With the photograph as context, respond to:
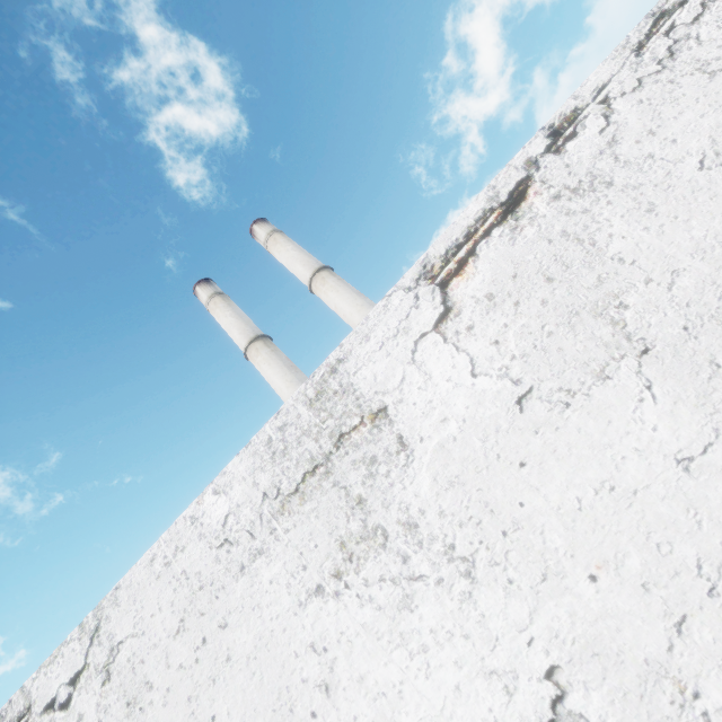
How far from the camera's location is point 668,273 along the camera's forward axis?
162cm

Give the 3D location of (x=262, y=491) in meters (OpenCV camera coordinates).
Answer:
(-0.53, 0.69, 1.92)

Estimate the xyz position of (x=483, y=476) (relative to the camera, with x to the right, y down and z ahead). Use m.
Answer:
(0.55, 0.52, 1.61)

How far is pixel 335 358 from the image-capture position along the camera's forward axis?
2.02m

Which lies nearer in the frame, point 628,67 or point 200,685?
point 200,685

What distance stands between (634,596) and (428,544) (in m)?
0.76

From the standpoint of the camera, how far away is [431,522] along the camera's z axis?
1620 mm

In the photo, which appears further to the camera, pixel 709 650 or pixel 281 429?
pixel 281 429

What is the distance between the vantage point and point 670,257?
1.64m

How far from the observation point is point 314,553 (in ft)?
5.71

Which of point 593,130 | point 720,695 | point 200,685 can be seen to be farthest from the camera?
point 593,130

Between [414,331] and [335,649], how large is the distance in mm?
1520

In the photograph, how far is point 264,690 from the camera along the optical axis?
1629mm

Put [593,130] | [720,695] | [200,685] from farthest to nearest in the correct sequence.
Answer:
1. [593,130]
2. [200,685]
3. [720,695]

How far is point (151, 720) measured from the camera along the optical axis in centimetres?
175

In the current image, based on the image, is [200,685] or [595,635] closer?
[595,635]

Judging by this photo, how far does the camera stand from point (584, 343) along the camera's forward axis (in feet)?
5.39

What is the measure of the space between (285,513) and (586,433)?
57.3 inches

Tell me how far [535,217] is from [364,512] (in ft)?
5.72

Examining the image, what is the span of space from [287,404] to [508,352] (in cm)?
120

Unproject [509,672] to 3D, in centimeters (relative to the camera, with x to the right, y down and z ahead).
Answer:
(57, 119, 138)

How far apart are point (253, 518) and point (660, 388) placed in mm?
1984

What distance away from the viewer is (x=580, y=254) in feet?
5.81
